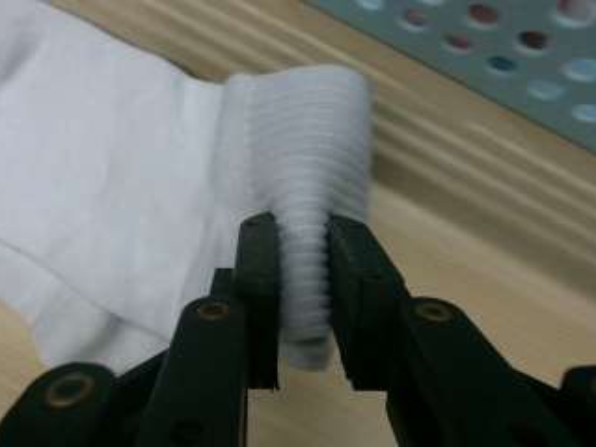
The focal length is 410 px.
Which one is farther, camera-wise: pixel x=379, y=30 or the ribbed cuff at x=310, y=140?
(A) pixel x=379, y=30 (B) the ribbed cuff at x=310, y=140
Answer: A
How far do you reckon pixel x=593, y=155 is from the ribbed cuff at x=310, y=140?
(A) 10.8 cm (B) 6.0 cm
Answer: A
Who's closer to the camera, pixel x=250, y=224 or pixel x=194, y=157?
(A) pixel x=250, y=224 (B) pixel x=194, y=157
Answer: A
